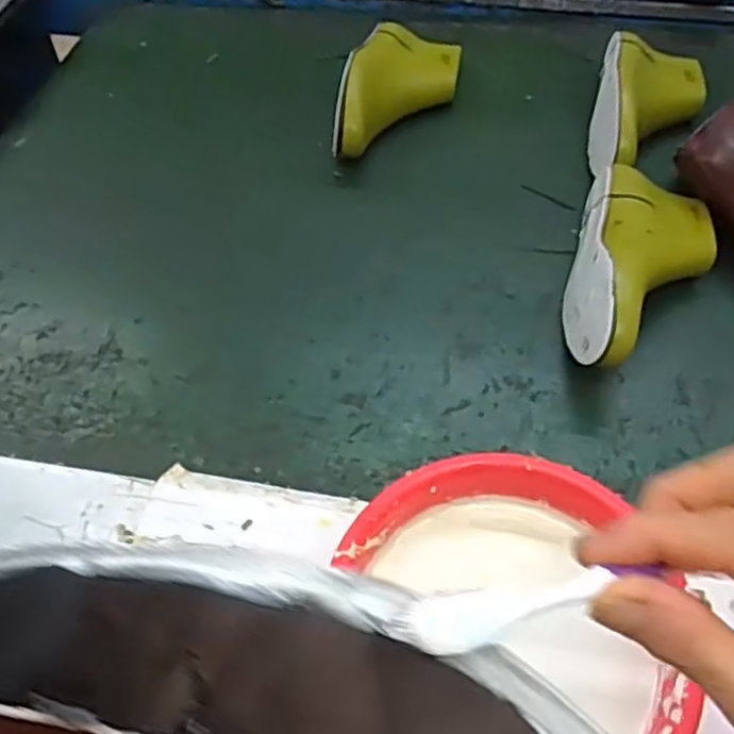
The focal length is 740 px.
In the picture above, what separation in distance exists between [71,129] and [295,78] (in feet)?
0.888

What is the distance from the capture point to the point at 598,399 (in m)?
0.594

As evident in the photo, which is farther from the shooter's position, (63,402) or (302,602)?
(63,402)

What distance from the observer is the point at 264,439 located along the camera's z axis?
581 millimetres

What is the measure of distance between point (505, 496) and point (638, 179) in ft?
1.265

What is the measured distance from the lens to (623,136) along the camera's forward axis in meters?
0.709

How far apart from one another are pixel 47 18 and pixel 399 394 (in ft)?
3.251

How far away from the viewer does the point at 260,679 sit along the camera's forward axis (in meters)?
0.203

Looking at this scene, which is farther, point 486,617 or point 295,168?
point 295,168

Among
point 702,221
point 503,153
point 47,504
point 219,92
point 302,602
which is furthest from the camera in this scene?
point 219,92

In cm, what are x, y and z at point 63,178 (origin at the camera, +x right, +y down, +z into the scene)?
(-32.4, -20.2, 78.8)

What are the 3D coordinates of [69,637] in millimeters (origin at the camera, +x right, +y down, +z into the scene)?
(-87, 80, 217)

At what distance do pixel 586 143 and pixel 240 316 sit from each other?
0.419 m

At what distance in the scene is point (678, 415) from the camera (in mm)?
583

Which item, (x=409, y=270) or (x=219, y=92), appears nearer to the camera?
(x=409, y=270)

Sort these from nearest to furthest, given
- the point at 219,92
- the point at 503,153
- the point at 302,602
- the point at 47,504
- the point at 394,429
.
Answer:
the point at 302,602
the point at 47,504
the point at 394,429
the point at 503,153
the point at 219,92

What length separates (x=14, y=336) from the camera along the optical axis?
65.9 centimetres

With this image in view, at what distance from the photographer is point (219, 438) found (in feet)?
1.914

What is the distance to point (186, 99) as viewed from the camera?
0.891 metres

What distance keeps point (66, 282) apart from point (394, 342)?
0.321 meters

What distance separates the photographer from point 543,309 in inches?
25.75

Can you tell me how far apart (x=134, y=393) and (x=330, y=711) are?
1.492ft

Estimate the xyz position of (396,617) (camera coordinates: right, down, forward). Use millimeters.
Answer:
(8, 72, 211)
